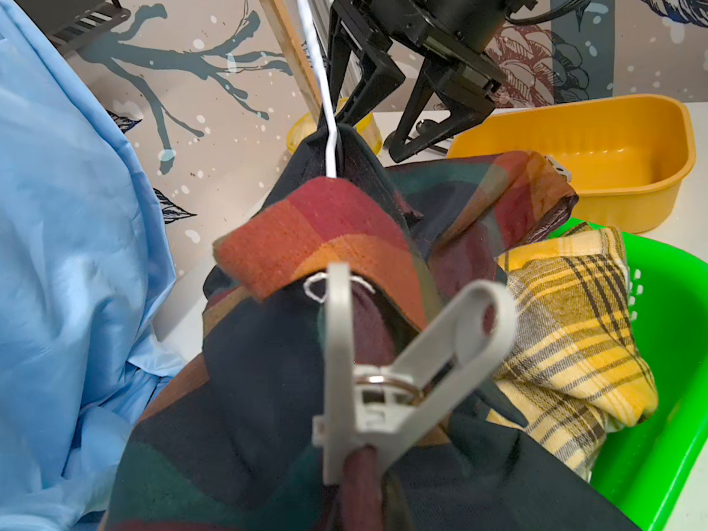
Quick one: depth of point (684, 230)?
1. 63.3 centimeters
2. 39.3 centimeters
2.
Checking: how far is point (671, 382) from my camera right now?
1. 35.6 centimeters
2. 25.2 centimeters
2.
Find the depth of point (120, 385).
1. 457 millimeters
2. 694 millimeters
1.
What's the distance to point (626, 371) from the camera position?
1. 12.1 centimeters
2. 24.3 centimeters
2.
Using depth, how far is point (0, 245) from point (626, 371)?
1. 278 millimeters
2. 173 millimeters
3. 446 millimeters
3.
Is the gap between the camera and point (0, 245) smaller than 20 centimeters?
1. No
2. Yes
1.
